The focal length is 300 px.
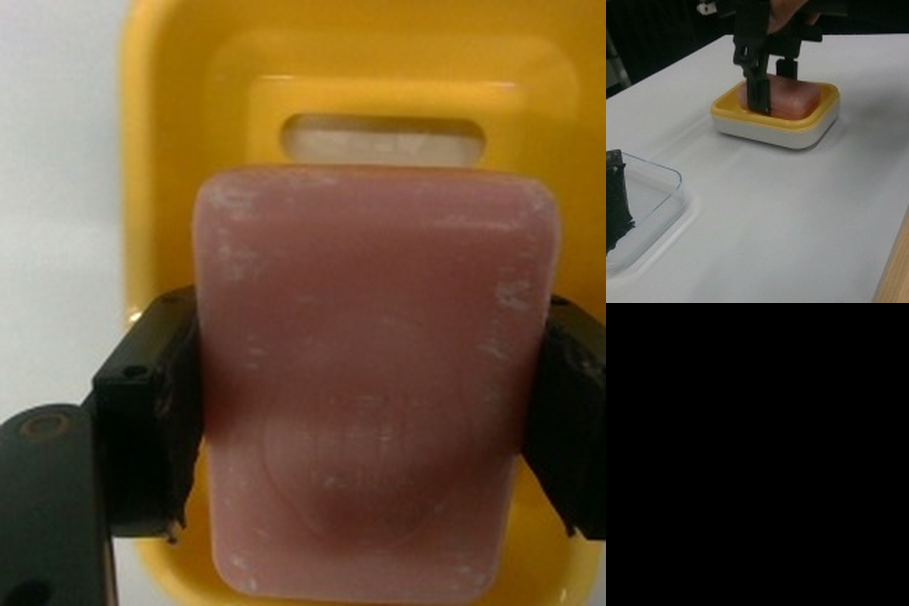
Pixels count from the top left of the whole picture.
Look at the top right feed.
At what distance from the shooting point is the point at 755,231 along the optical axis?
0.764 feet

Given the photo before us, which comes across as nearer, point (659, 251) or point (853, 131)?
point (659, 251)

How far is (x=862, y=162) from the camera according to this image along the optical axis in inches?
10.96

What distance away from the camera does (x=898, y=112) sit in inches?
13.24

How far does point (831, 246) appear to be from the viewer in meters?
0.211

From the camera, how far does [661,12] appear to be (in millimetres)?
1902

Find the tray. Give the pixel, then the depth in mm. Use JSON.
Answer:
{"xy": [655, 194], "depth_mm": 288}

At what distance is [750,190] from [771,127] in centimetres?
6.7

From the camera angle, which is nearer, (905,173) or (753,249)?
(753,249)

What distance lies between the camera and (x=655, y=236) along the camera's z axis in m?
0.242

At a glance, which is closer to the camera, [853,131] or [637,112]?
[853,131]

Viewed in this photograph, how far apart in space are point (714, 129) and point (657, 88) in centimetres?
21.3

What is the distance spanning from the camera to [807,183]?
0.878ft

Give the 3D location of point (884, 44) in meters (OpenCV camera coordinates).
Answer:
(0.214, -0.181, 0.516)

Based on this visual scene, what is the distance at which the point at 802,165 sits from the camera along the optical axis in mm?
290

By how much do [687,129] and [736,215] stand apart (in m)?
0.177

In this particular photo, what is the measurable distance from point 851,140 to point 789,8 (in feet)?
0.456

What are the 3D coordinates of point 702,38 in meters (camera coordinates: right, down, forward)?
(-0.333, -0.690, 1.830)
